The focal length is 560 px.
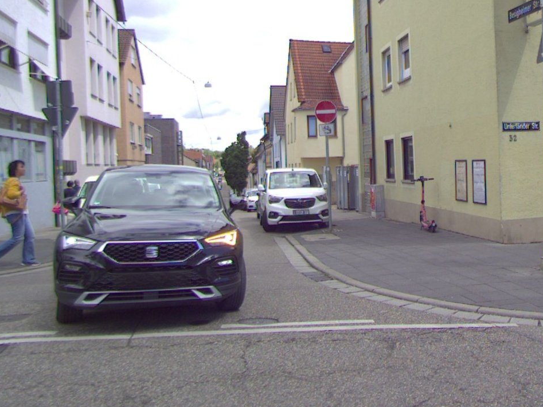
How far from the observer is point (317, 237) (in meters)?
12.1

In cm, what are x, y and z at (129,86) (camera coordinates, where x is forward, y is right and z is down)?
(4306, -993, -814)

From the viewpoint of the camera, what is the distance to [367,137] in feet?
68.0

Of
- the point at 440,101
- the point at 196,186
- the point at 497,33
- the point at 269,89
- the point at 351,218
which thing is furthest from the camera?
the point at 269,89

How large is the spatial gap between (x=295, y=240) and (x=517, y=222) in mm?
4470

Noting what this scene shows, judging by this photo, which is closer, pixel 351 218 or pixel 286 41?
pixel 351 218

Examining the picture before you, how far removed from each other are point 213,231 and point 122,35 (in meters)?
38.5

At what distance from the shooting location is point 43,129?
22808 mm

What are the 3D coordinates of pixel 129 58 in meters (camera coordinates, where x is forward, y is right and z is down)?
(43.51, -10.06, -10.18)

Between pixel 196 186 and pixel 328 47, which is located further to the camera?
pixel 328 47

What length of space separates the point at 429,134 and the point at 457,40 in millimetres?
2725

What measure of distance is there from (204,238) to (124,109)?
36158 millimetres

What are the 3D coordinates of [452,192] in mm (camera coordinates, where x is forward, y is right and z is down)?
(12388, 4095, -203)

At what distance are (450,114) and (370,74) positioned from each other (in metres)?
7.32

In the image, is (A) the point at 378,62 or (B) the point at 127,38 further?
(B) the point at 127,38

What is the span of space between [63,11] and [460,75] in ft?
69.8

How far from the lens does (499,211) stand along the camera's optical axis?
10210 mm

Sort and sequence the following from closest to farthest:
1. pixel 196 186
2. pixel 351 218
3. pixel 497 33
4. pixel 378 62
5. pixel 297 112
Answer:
pixel 196 186 < pixel 497 33 < pixel 351 218 < pixel 378 62 < pixel 297 112

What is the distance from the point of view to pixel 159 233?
19.0ft

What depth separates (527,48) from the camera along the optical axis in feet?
33.2

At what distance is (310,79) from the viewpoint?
38174 millimetres

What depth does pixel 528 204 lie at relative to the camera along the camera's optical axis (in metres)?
10.3

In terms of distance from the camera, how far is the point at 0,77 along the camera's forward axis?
17.9 metres
